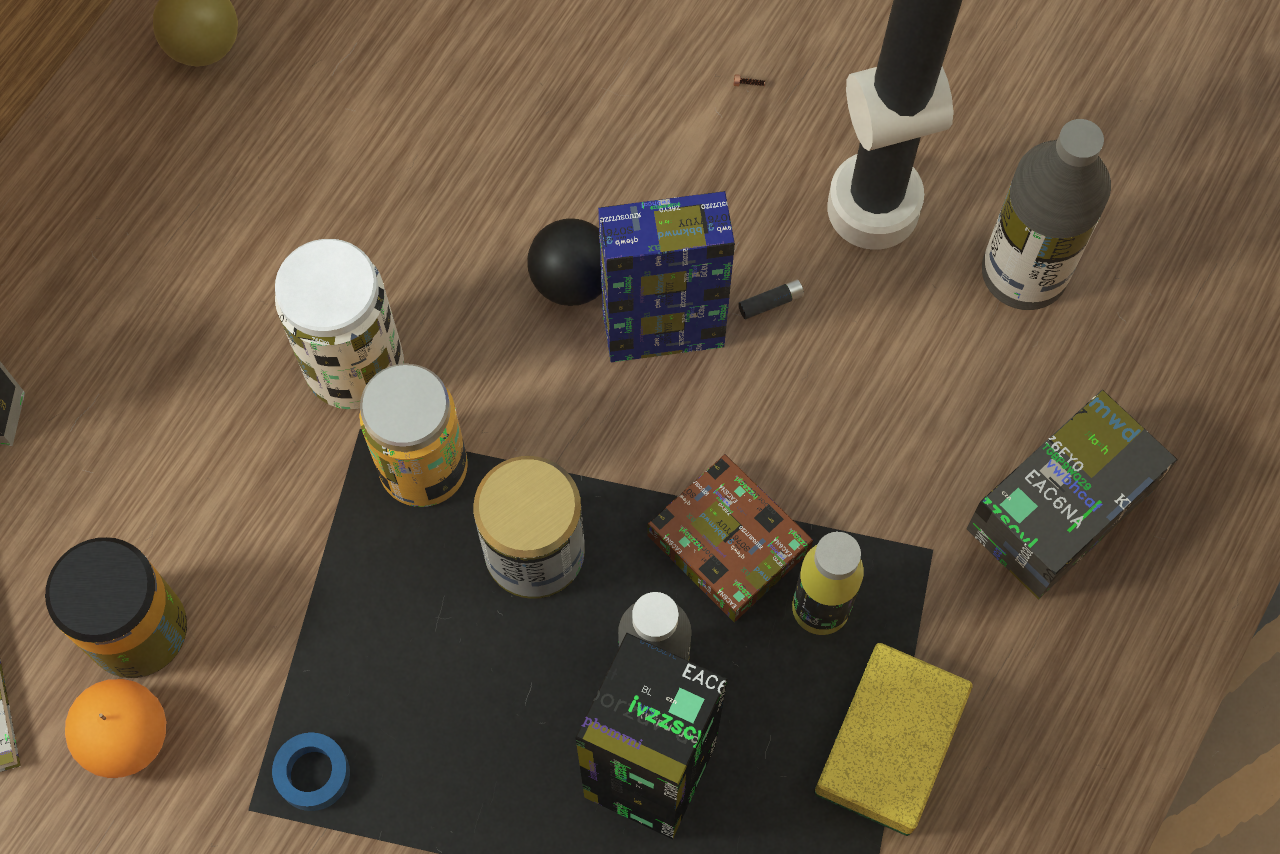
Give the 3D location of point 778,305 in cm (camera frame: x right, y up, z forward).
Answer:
(10.7, 9.4, 151.2)

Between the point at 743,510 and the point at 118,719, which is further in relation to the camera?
the point at 743,510

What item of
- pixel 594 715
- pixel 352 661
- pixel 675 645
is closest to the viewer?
pixel 594 715

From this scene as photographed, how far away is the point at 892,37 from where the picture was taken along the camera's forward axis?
4.232ft

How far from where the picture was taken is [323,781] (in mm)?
1387

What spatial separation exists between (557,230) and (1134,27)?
0.52 m

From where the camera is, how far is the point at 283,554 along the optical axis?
57.02 inches

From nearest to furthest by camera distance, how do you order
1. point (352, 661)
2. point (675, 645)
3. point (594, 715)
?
point (594, 715) < point (675, 645) < point (352, 661)

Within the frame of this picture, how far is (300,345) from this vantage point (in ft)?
4.54

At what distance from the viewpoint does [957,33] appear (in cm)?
160.7

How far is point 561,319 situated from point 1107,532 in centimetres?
44.1

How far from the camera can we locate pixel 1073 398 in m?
1.49

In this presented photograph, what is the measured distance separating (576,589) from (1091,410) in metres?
0.40

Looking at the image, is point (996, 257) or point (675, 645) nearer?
point (675, 645)

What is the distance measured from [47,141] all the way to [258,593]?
0.42 metres

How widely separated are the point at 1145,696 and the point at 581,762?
1.408ft

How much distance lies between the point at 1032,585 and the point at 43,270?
79.5 cm

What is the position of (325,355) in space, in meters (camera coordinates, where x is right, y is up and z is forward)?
(-0.222, 0.051, 1.385)

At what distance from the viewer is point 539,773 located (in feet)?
4.56

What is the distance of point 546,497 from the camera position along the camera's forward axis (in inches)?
53.01

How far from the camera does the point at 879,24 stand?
161.0cm

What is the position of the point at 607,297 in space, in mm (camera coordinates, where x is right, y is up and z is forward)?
(-23, 92, 1395)
